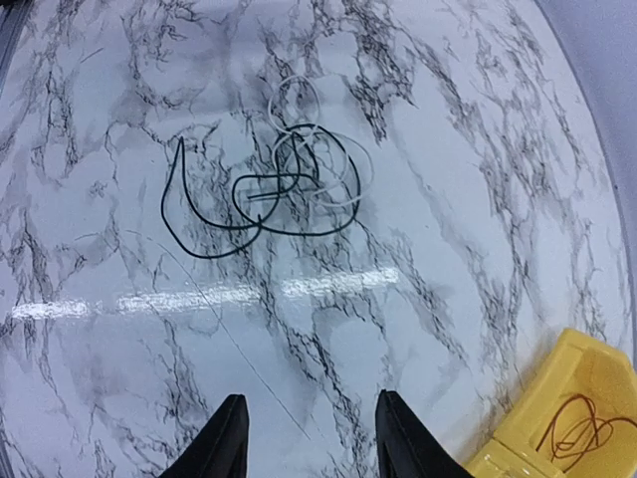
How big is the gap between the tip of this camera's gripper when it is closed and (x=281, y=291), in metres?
0.155

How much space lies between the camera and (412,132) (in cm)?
28.2

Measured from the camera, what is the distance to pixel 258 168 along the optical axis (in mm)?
260

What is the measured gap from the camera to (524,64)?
0.321m

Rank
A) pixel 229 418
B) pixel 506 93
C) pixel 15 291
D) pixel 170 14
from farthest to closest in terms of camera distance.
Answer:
pixel 506 93 → pixel 170 14 → pixel 15 291 → pixel 229 418

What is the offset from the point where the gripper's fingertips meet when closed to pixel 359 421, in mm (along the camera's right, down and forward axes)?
(37, 90, 143)

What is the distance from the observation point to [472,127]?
0.957 ft

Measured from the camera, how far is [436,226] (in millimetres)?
270

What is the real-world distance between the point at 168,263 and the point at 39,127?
0.638 feet

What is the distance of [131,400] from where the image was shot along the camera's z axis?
219 mm

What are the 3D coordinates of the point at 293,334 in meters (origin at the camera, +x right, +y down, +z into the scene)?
(-0.012, 0.071, 0.242)

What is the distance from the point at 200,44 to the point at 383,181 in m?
0.210

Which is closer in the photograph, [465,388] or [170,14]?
[465,388]

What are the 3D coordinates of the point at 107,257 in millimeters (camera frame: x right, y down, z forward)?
(-157, 16, 235)

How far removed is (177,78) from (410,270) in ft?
0.841

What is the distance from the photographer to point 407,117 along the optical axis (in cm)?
28.4

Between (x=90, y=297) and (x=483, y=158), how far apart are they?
0.358m

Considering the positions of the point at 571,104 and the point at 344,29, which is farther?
the point at 571,104

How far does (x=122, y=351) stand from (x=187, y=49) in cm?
26.6

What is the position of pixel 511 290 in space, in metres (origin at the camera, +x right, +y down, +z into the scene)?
(0.179, 0.048, 0.269)

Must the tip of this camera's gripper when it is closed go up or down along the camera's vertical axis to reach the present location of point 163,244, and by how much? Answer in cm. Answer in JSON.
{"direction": "up", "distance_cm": 4.6}

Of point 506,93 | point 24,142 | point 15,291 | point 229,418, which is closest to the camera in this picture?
point 229,418

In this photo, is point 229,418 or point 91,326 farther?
point 91,326

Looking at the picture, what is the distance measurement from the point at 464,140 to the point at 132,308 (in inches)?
12.39

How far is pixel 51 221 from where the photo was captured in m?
0.232

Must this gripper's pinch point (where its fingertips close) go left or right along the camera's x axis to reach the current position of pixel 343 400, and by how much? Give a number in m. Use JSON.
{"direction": "right", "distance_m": 0.024}

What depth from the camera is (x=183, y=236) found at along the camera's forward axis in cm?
24.5
